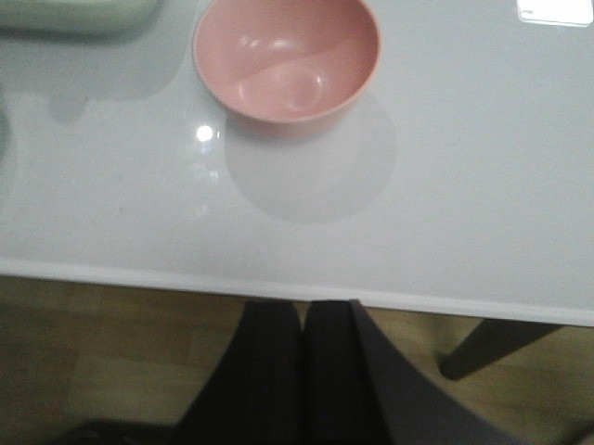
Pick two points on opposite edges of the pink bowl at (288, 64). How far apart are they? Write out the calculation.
True span ≈ 12.6 cm
Opposite edges: (196, 67), (375, 67)
Span in the image = 375 − 196 = 179 px
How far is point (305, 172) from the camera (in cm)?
35.5
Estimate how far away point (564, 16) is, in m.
0.413
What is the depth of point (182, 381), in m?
1.009
